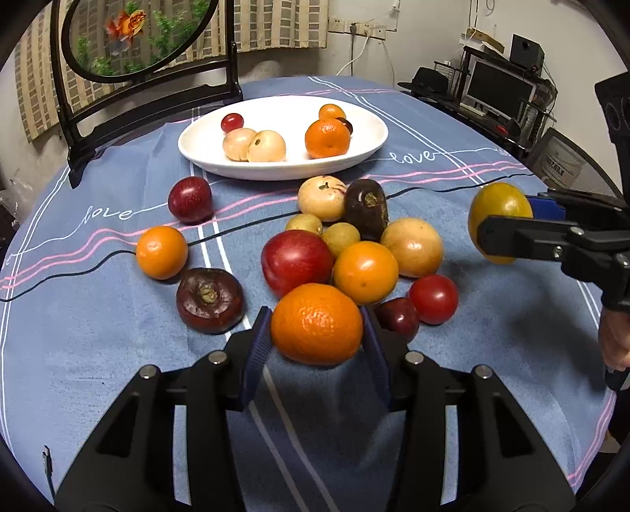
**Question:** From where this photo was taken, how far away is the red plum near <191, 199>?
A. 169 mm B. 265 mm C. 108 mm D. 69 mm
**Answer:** A.

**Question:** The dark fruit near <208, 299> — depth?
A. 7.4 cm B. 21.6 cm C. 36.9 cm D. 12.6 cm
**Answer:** D.

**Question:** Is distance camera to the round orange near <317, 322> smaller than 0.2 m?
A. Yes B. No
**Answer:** A.

